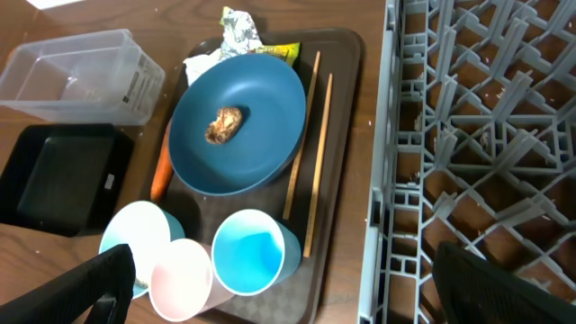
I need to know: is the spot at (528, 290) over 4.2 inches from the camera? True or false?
False.
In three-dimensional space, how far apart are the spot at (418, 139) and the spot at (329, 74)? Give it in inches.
Estimated: 5.8 inches.
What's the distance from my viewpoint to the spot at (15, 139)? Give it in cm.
63.8 centimetres.
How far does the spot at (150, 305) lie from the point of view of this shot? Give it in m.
Somewhere near 0.388 metres.
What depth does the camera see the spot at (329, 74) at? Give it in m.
The depth is 0.399 metres.
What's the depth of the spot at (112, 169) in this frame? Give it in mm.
I'd estimate 465 millimetres.
